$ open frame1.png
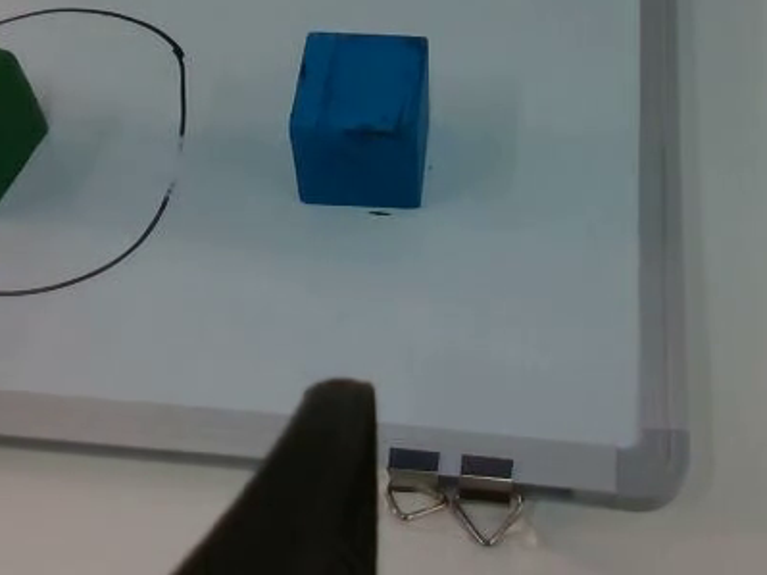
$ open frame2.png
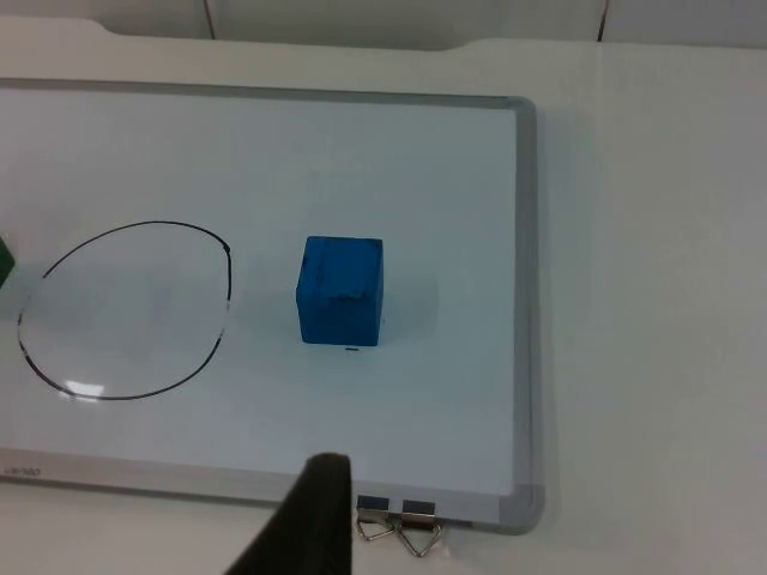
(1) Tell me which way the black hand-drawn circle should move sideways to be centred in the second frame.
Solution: right
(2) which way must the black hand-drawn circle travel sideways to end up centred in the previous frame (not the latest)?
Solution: right
